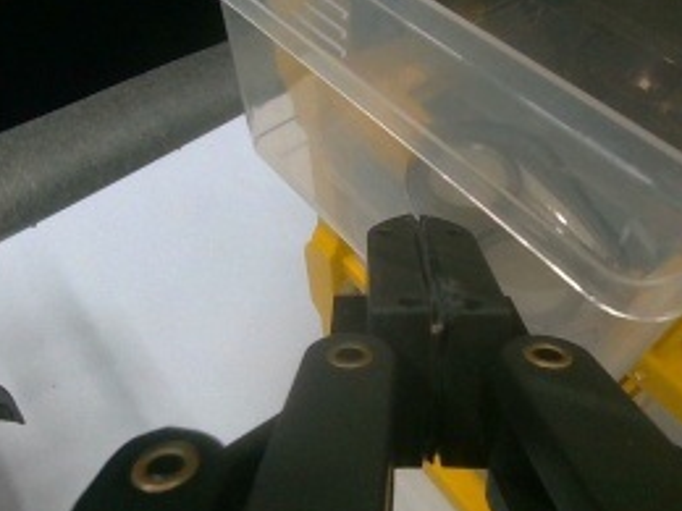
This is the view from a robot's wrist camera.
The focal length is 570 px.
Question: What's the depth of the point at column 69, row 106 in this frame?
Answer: roughly 54.3 inches

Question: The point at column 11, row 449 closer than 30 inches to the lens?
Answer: yes

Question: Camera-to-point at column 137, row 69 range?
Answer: roughly 52.6 inches

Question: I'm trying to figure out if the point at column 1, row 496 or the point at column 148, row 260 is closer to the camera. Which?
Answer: the point at column 1, row 496

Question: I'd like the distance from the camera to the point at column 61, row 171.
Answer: roughly 52.2 inches

